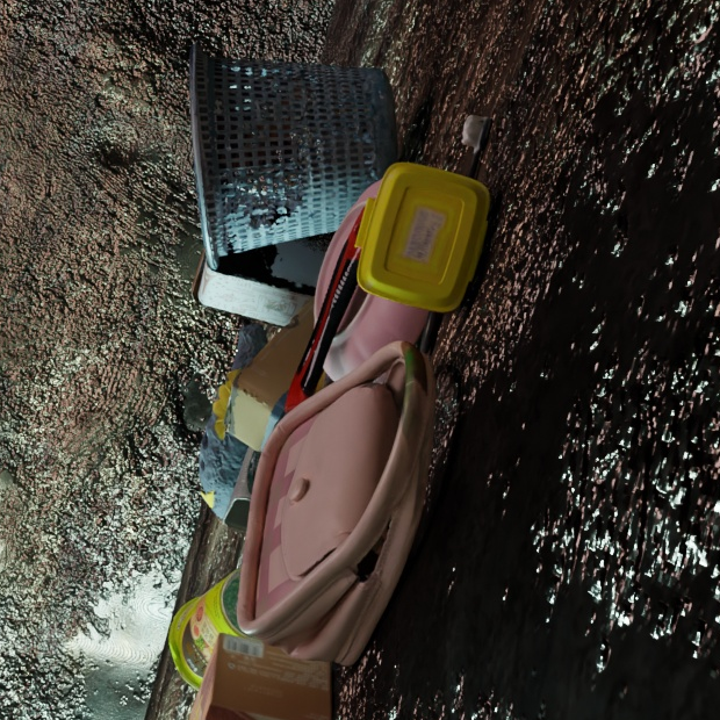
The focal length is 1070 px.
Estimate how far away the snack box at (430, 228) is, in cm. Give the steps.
Edges: (438, 168), (404, 305)
Actual size ≈ 9.6 cm
Size in the image = sqrt((438 - 404)^2 + (305 - 168)^2) = 141 px
Depth = focal length * actual size / size in the image = 1070 * 9.6 / 141 = 72.9 cm
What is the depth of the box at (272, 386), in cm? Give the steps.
Edges: (310, 304), (234, 437)
Actual size ≈ 14.8 cm
Size in the image = sqrt((310 - 234)^2 + (437 - 304)^2) = 153 px
Depth = focal length * actual size / size in the image = 1070 * 14.8 / 153 = 103.5 cm
